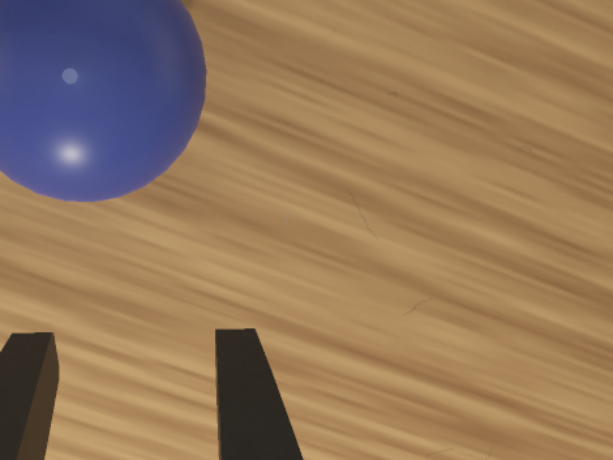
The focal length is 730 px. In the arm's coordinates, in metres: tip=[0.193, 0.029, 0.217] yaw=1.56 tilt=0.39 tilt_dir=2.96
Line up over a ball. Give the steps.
Ball: at (80, 91)
Spot straight below the gripper: (140, 204)
Offset right in the picture ≈ -0.012 m
Offset up in the picture ≈ 0.039 m
Picture right, in the arm's axes = (cos(yaw), sin(yaw)) = (cos(1.56), sin(1.56)) = (0.011, 1.000)
Picture up, in the arm's axes = (-sin(yaw), cos(yaw)) = (-1.000, 0.011)
Move = offset right * picture right + offset up * picture up = -0.012 * (0.011, 1.000) + 0.039 * (-1.000, 0.011) = (-0.039, -0.012) m
Goal = tip + move = (0.193, 0.029) + (-0.039, -0.012) = (0.154, 0.017) m
Length of the move = sqrt((-0.039)^2 + (-0.012)^2) = 0.041 m
Lined up to begin with (within 0.02 m)? 0.041 >= 0.02, so no
